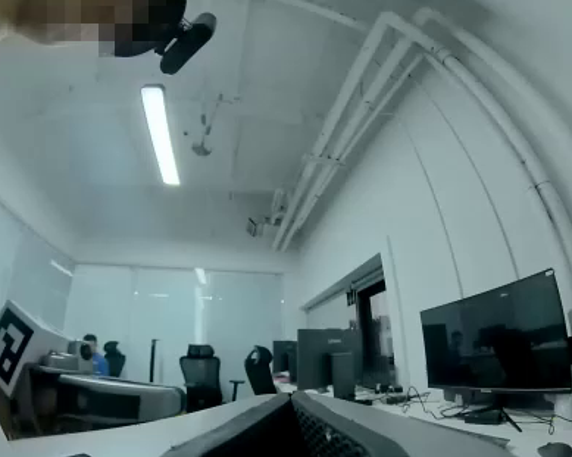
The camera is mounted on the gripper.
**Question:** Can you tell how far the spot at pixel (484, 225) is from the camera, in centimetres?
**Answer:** Around 87.4 centimetres.

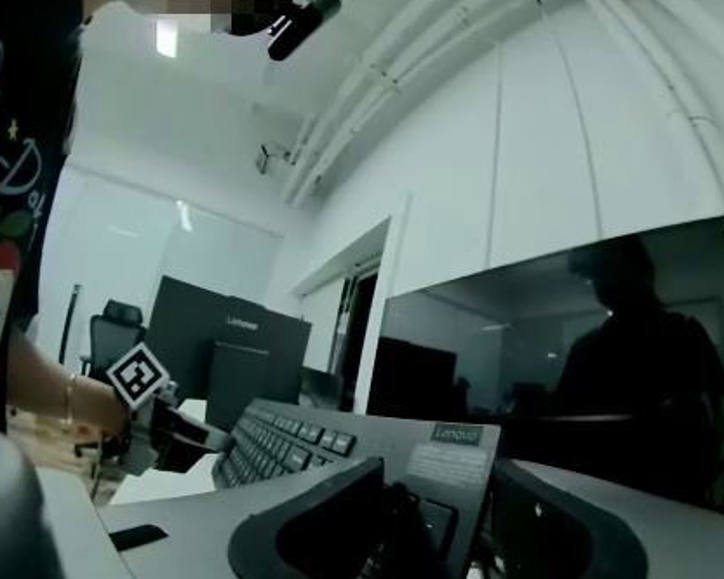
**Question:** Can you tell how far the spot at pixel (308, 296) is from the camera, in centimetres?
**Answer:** Around 294.6 centimetres.

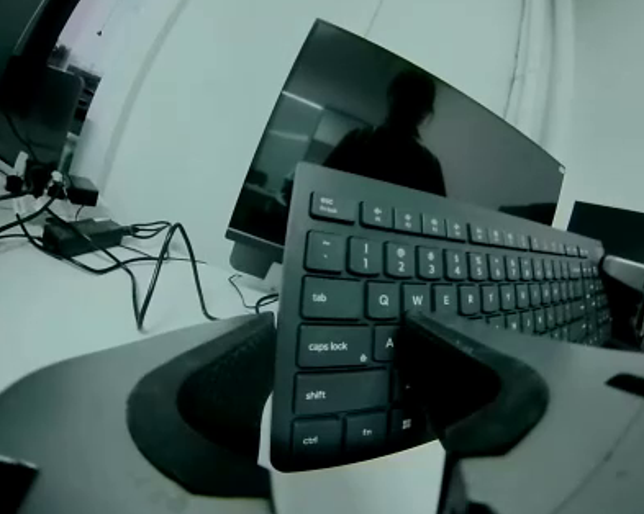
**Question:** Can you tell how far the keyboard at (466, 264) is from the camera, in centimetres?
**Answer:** Around 10.8 centimetres.

